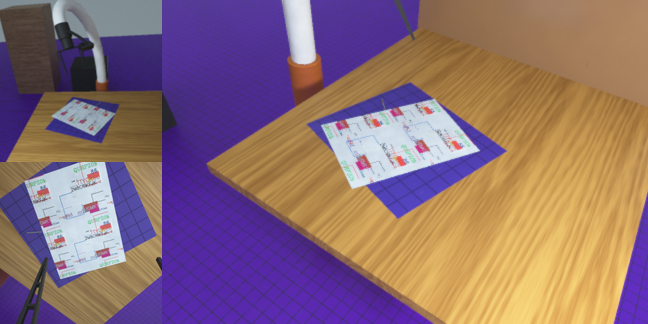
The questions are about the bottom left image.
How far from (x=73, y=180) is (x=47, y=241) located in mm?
179

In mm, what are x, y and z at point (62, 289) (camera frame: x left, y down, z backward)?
(59, 150, -448)

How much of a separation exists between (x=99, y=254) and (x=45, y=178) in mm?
256

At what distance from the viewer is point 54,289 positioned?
1.465 ft

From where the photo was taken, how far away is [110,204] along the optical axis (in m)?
0.387

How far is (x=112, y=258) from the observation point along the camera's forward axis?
428 mm

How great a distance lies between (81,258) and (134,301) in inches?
47.38

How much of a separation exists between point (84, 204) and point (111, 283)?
0.260 metres

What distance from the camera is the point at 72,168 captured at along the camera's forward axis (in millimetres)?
357

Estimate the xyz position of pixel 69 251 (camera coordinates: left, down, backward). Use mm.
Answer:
(35, 24, -414)

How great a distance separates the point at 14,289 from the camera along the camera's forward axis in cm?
127.9

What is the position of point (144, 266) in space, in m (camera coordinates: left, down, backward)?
(-0.196, 0.073, -0.441)

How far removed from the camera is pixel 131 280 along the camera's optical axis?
45.2cm

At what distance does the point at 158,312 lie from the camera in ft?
4.684

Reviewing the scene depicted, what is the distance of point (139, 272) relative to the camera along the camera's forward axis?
0.445 meters

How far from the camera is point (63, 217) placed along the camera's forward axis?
388 mm
